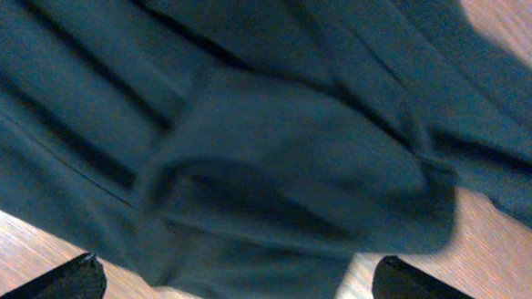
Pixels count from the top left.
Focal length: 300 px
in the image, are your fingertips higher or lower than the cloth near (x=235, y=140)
Lower.
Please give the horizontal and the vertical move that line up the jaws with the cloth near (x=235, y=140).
2 millimetres to the left and 5 millimetres up.
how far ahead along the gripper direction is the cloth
109 millimetres.
